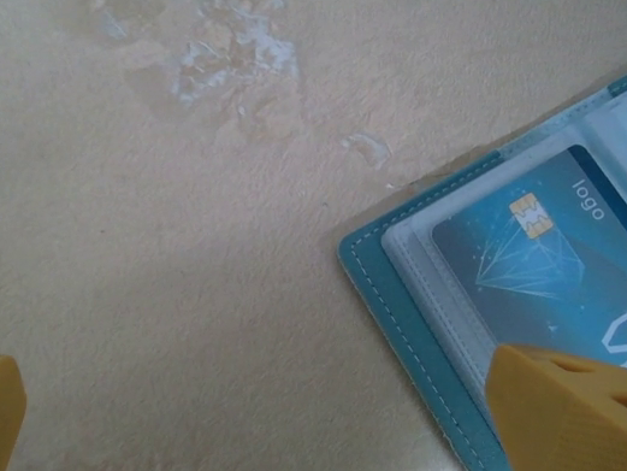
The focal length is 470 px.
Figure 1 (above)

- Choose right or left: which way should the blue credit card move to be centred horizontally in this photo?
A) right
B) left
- B) left
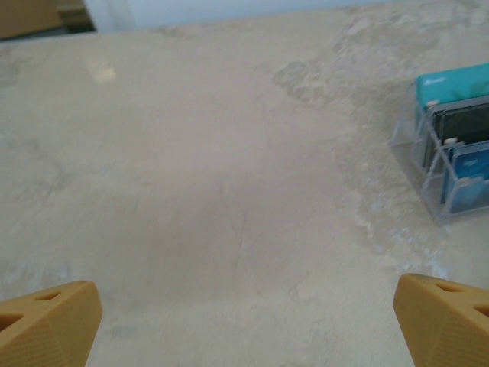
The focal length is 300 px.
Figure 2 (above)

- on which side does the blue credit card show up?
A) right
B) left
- A) right
